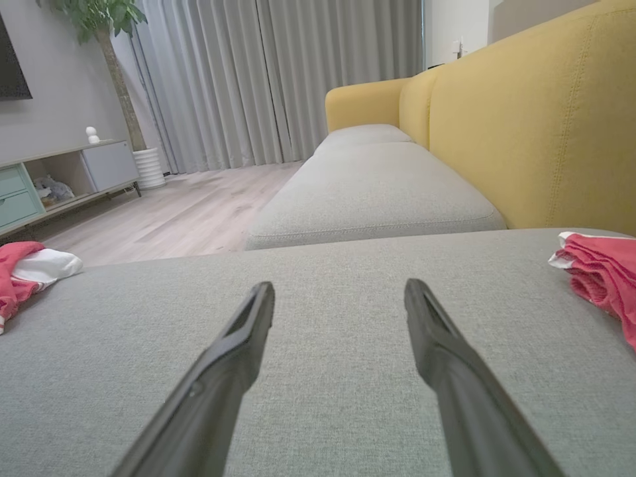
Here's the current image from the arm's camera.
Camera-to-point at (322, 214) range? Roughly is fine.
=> About 2 feet
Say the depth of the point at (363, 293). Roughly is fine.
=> About 1 foot
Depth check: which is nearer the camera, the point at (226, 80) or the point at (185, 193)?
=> The point at (185, 193)
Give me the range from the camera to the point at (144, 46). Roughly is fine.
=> About 12 feet
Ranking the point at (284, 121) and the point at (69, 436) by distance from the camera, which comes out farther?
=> The point at (284, 121)
